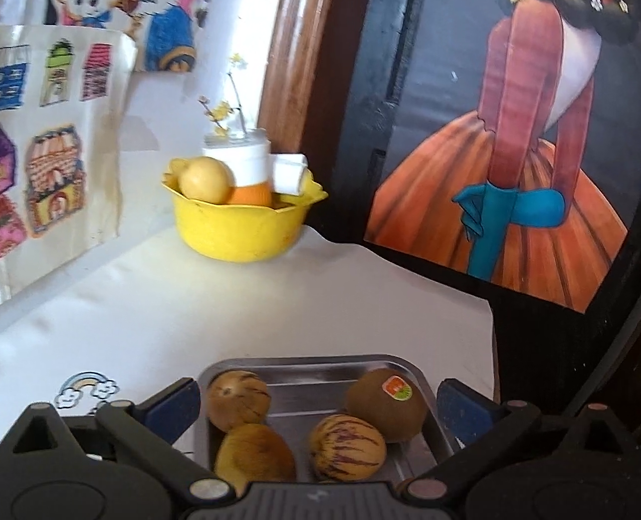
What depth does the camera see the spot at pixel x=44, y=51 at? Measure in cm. About 23 cm
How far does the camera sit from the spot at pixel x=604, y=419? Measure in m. About 0.07 m
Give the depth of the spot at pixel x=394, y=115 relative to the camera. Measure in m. About 0.70 m
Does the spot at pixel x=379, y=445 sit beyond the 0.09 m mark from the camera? Yep
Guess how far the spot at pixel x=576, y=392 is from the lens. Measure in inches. About 33 in
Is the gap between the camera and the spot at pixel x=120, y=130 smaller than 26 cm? Nope
